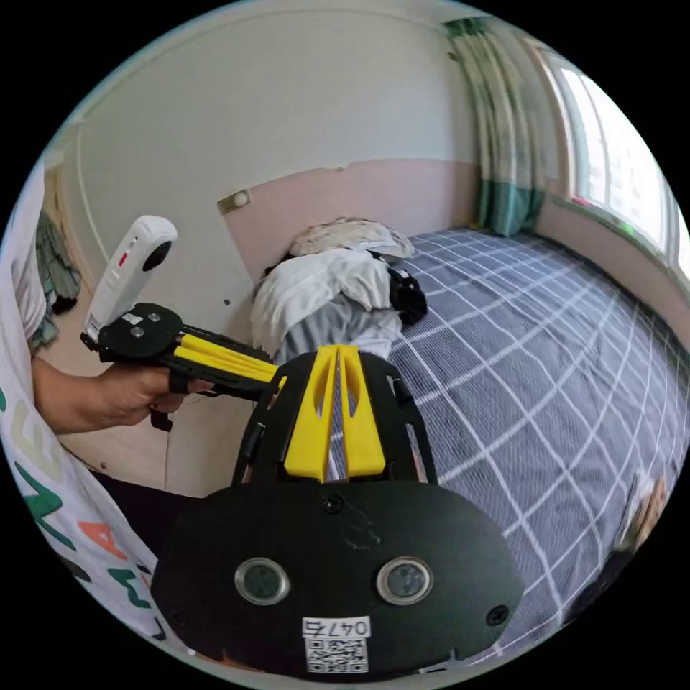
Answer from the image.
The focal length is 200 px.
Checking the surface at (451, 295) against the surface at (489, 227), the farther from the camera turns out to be the surface at (489, 227).
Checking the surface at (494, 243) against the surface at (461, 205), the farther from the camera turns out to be the surface at (461, 205).
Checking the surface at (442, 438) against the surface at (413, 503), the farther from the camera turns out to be the surface at (442, 438).
